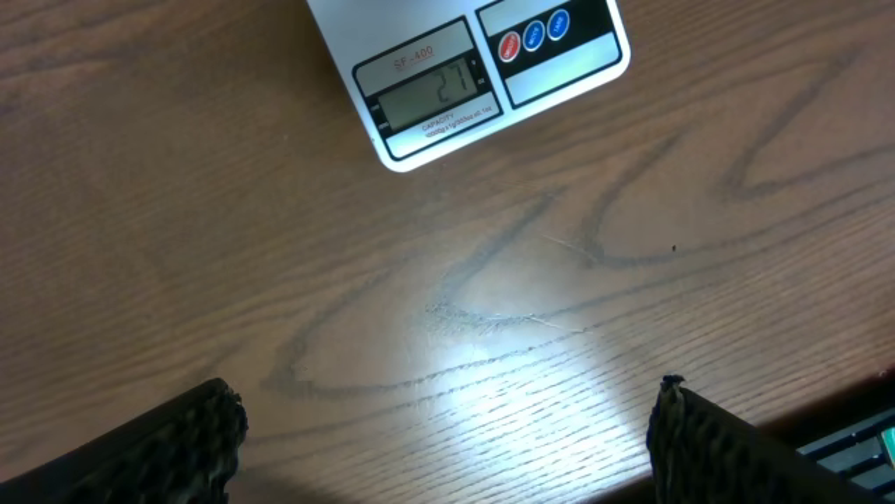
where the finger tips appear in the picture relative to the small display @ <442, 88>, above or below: below
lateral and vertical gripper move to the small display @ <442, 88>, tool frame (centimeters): left 0.4, then up 4.3
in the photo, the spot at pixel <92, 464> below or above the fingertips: below
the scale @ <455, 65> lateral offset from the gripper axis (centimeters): right 0.3
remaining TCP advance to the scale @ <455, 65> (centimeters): 19.4
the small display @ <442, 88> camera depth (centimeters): 24.8
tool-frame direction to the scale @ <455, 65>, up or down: up
